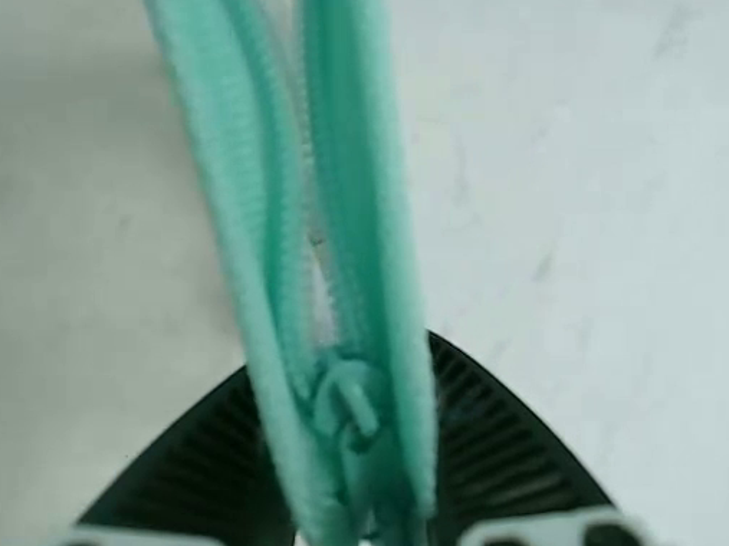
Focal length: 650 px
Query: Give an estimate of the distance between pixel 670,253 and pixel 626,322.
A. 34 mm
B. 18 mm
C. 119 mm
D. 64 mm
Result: A
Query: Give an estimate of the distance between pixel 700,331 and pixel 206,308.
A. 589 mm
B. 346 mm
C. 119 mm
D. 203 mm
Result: D
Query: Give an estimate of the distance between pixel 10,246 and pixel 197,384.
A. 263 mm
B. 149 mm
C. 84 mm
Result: C
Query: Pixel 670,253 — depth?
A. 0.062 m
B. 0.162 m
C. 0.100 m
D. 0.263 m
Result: D
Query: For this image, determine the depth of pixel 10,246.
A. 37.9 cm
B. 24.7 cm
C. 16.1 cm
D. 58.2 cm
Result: B
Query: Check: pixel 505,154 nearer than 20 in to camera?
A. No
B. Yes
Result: B
